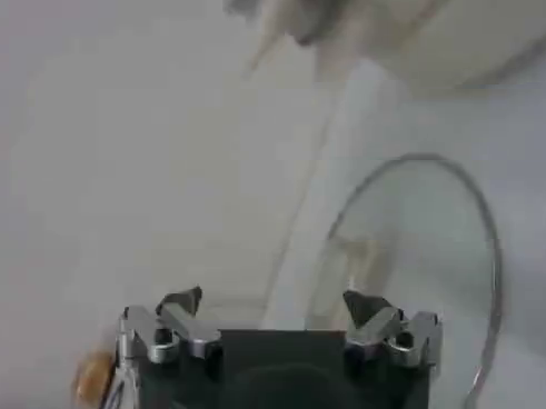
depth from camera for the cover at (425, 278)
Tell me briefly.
Approximately 319 millimetres.
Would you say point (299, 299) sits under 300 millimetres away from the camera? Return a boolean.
false
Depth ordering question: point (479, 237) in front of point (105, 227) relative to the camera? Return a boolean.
true
